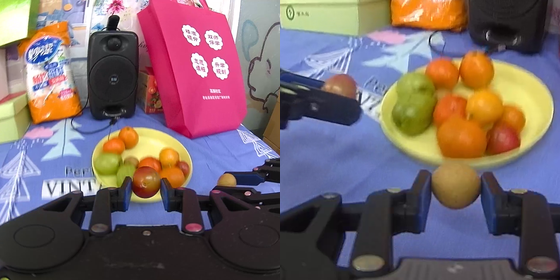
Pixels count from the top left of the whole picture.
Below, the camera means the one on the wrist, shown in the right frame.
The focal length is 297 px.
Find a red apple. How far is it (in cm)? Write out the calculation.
Location: (503, 140)
Edges: (487, 141), (518, 134)
Size in pixels = √((518 − 487)² + (141 − 134)²) = 32 px
Actual size ≈ 2.8 cm
Distance from the camera = focal length × actual size ÷ size in pixels = 297 × 2.8 ÷ 32 = 26.0 cm
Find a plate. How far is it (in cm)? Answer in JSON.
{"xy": [527, 90], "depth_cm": 34.4}
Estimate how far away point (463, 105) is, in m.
0.278
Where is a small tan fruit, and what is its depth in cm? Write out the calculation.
Location: (455, 184)
Edges: (456, 160), (456, 209)
Size in pixels = 209 − 160 = 49 px
Actual size ≈ 2.3 cm
Distance from the camera = focal length × actual size ÷ size in pixels = 297 × 2.3 ÷ 49 = 13.9 cm
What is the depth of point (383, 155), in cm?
27.1
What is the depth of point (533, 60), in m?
0.421
